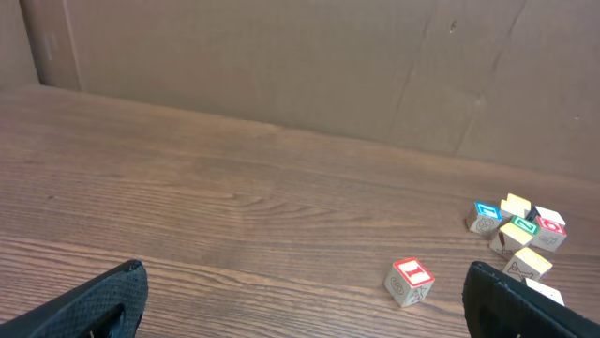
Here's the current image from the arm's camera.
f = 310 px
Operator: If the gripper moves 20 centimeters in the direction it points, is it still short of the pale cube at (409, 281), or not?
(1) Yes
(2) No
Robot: 2
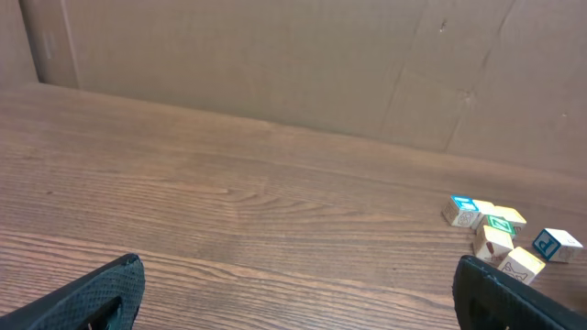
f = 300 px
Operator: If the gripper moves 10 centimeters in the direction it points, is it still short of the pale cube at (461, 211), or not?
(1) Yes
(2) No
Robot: 1
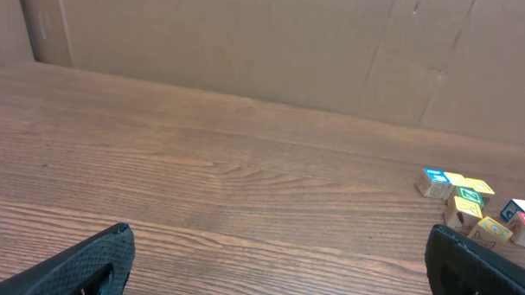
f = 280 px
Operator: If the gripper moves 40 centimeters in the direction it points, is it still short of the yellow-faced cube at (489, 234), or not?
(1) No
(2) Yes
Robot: 1
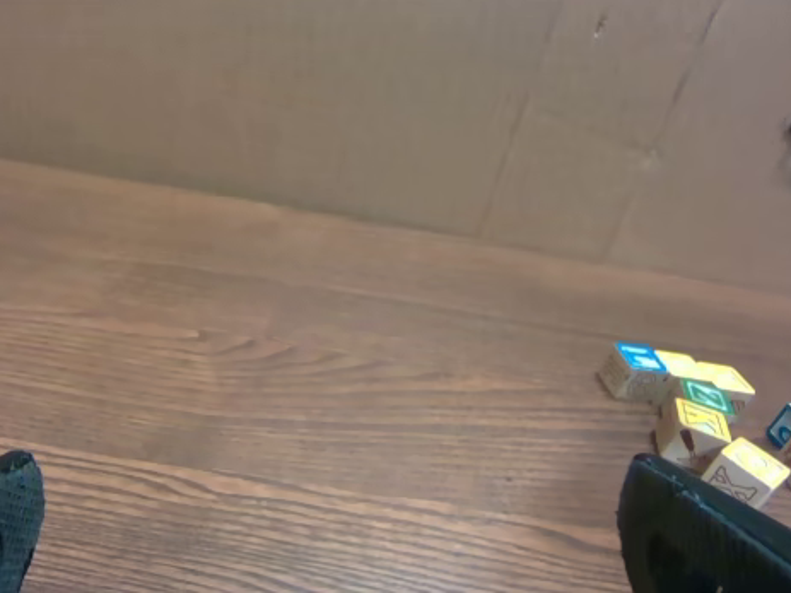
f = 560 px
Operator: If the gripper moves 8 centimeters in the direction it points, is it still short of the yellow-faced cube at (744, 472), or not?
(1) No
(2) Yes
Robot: 2
